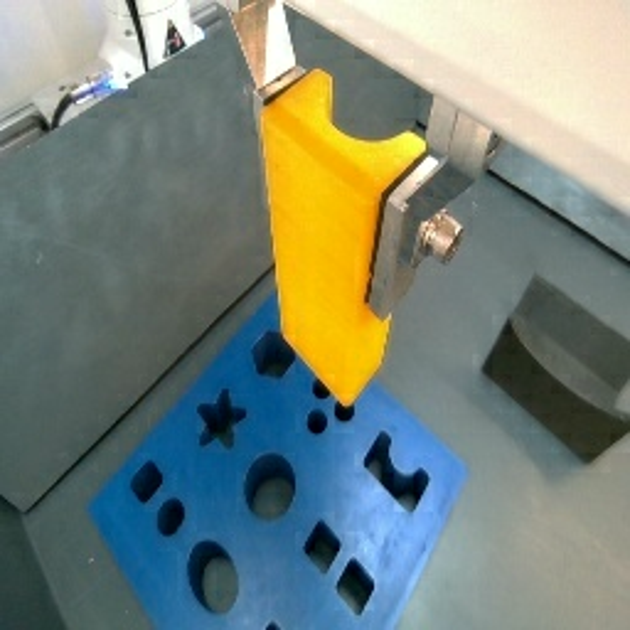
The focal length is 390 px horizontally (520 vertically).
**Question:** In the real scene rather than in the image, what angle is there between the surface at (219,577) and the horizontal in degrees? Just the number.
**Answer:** 5

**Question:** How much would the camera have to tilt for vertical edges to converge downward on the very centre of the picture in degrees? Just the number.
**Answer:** 37

